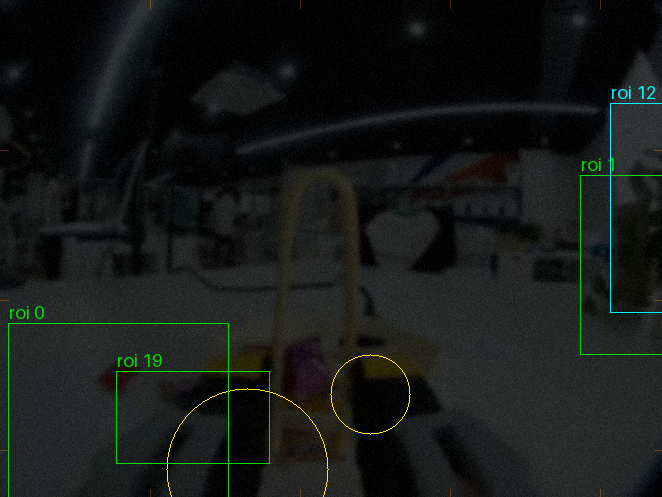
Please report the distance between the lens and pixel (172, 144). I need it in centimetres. 161 cm
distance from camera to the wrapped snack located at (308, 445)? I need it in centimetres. 13 cm
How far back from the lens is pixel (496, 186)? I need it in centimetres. 384 cm
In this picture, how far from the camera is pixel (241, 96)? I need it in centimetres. 275 cm
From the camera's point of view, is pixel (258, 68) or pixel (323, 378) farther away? Pixel (258, 68)
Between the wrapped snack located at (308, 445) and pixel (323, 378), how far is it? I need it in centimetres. 5 cm
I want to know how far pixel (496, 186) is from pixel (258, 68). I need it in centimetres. 410 cm
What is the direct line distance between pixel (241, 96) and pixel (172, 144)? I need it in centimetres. 158 cm
